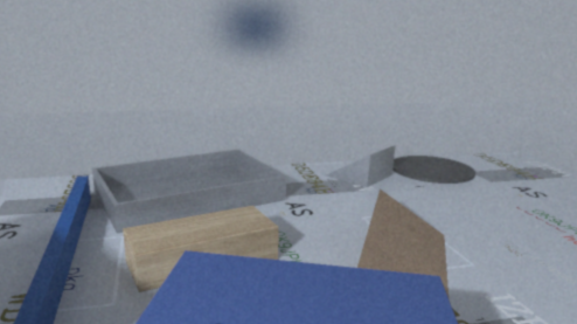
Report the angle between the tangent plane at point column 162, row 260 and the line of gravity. about 0 deg
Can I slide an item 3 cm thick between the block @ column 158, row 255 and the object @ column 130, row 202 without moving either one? yep
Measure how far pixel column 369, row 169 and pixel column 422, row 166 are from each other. about 10 cm
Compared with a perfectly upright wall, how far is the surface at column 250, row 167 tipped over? about 2 deg
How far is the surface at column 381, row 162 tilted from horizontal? about 90 deg
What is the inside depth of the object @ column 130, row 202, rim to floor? about 2 cm
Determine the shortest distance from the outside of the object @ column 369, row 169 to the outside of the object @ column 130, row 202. about 8 cm
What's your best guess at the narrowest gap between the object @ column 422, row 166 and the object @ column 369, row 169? about 1 cm
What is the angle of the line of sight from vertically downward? about 73 deg
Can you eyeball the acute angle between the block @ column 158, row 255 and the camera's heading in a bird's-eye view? about 60 deg
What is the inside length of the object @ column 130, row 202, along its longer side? about 15 cm
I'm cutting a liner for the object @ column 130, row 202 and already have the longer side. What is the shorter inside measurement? about 10 cm
